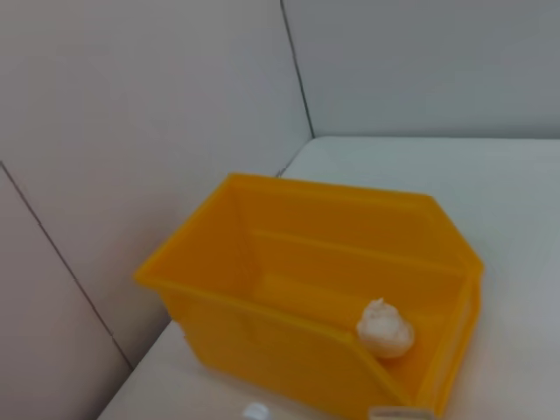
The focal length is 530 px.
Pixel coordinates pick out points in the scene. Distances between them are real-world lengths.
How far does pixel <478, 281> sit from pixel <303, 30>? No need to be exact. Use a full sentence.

Taking depth into account, pixel <303, 30> and pixel <478, 281> are 40 centimeters apart.

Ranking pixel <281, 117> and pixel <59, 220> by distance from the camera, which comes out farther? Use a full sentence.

Of pixel <281, 117> and pixel <59, 220>, the more remote from the camera is pixel <281, 117>.

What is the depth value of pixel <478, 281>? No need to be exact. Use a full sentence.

Pixel <478, 281> has a depth from the camera of 39 centimeters.

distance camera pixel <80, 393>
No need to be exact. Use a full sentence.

The distance between the lens and pixel <80, 393> is 47 centimeters.

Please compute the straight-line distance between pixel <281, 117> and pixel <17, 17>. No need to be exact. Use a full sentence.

A string stretched from pixel <281, 117> to pixel <17, 17> would measure 36 centimeters.

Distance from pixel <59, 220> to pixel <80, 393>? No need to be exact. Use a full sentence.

The distance of pixel <80, 393> from pixel <59, 220> is about 15 centimeters.

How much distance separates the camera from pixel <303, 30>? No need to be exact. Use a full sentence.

In camera coordinates, pixel <303, 30> has a depth of 66 centimeters.

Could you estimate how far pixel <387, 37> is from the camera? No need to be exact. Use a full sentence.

Relative to the camera, pixel <387, 37> sits at a depth of 62 centimeters.

